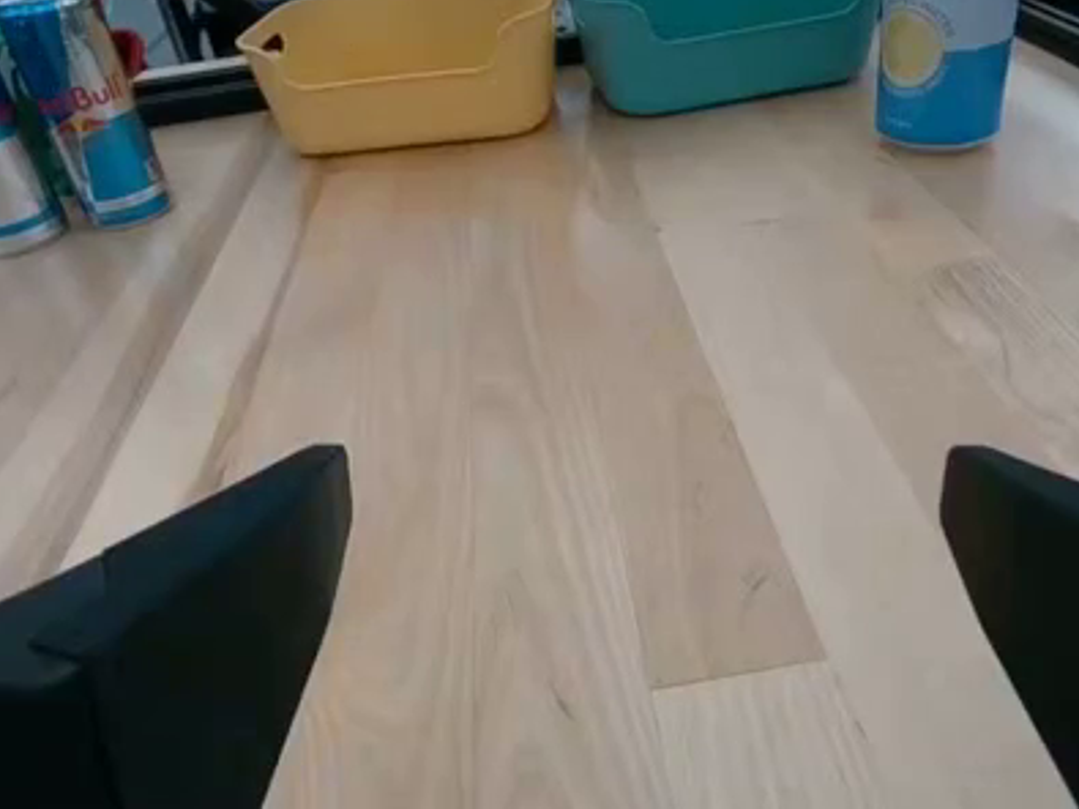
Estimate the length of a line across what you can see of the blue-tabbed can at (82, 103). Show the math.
Physical span: about 4.7 cm
Edge pixels: (49, 119), (128, 83)
Apparent span = sqrt((128 - 49)^2 + (119 - 83)^2) = 87 px
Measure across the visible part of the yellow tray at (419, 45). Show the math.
Physical span: about 18.4 cm
Edge pixels: (258, 79), (552, 48)
Apparent span = sqrt((552 - 258)^2 + (79 - 48)^2) = 296 px
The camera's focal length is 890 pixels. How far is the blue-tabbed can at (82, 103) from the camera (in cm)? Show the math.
Depth = focal length * physical span / apparent span = 890 * 4.7 / 87 = 48.1 cm
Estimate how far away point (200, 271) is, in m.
0.468
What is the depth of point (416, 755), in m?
0.226
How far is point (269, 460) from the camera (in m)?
0.331
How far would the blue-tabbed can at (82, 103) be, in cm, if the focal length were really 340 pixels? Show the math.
Depth = focal length * physical span / apparent span = 340 * 4.7 / 87 = 18.4 cm
